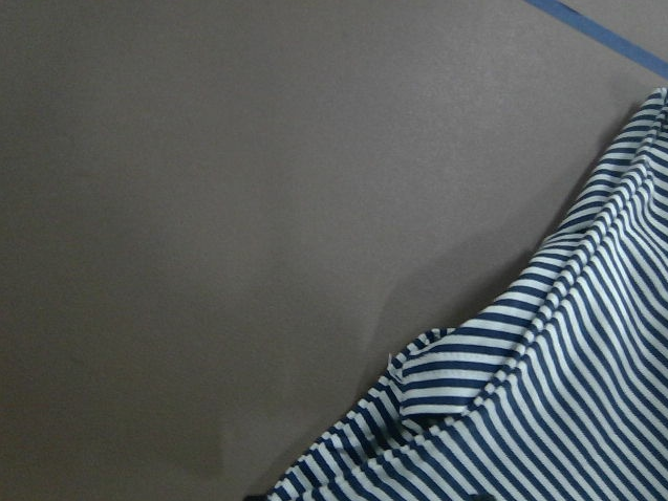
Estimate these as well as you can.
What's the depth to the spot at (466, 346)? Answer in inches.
7.7 in
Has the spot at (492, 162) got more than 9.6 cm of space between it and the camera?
yep
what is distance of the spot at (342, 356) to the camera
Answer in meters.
0.199 m
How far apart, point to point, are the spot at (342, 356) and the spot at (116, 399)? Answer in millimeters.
86 mm
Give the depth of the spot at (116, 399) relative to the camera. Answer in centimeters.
17.8 cm
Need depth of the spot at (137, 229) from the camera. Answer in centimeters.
18.9 cm
